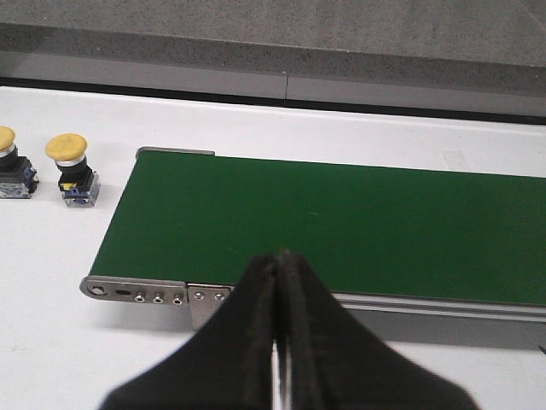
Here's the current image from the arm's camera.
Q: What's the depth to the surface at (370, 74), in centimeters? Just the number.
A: 57.0
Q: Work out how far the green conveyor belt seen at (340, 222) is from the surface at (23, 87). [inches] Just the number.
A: 20.3
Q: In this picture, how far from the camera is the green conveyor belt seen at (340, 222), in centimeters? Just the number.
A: 37.3
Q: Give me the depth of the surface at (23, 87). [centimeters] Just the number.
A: 61.2
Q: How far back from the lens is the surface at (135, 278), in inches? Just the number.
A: 12.6
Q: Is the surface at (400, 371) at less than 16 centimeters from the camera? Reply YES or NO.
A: YES.
